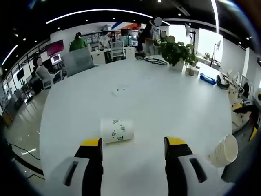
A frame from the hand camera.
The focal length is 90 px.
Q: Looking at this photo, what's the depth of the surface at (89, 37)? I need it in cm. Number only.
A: 341.0
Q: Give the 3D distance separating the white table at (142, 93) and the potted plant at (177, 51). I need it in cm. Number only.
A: 45.9
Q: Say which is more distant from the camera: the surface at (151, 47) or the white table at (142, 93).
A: surface at (151, 47)
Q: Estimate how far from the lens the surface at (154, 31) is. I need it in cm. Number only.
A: 118.8
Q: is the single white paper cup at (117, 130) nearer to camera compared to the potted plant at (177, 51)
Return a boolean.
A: True
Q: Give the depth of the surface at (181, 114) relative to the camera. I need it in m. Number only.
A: 0.297
